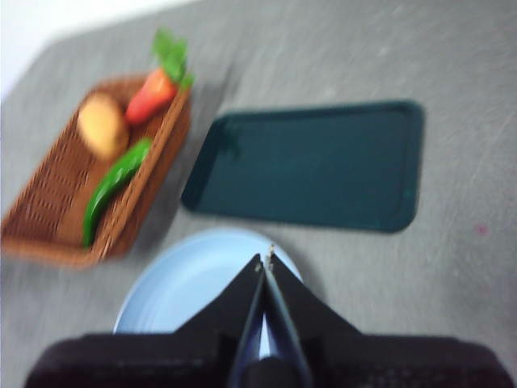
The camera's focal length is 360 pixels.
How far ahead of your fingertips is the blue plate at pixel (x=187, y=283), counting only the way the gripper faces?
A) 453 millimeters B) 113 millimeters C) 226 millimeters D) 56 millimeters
C)

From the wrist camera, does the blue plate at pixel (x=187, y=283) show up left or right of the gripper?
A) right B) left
B)

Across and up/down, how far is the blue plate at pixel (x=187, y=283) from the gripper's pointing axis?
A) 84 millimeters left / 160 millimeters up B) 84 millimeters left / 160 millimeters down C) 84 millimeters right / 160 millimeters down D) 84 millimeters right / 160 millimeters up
B)

